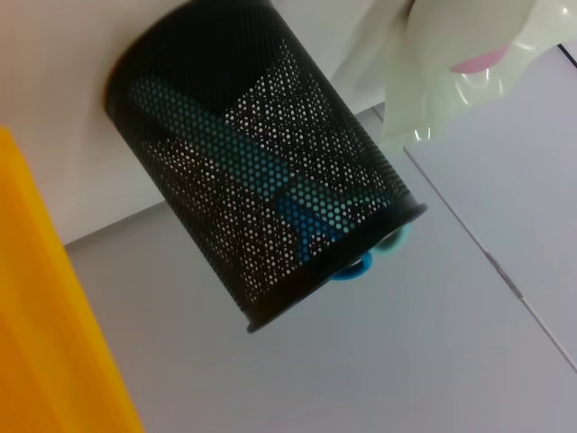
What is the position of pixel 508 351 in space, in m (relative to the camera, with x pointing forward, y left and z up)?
(0.444, -0.173, -0.108)

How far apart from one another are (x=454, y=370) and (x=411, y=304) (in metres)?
0.057

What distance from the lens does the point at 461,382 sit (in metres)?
0.410

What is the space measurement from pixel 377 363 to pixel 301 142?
0.246m

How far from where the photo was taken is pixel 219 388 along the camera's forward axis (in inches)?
13.82

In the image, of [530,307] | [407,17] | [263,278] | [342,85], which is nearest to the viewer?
[263,278]

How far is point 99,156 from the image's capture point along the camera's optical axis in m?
0.250

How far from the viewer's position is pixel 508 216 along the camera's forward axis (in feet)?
1.728

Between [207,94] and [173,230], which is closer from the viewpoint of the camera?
[207,94]

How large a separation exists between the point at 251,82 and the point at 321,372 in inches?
9.53

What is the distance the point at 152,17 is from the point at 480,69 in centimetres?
20.8

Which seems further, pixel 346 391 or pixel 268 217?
pixel 346 391

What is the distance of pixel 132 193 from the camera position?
314 mm

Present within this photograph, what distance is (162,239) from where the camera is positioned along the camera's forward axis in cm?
37.3

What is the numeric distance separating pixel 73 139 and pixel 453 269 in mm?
335

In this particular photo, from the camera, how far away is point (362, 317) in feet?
1.330

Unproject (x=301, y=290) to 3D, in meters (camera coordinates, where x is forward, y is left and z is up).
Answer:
(0.182, -0.002, -0.024)

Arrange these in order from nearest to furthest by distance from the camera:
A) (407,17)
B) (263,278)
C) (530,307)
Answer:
(263,278), (407,17), (530,307)

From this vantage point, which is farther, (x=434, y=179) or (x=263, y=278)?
(x=434, y=179)

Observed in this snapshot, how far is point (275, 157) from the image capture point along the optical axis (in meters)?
0.190

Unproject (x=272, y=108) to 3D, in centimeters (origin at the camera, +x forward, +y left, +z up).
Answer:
(19.5, 0.8, 3.9)

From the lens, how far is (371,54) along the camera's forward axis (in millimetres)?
356

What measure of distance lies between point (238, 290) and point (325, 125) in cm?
6.7
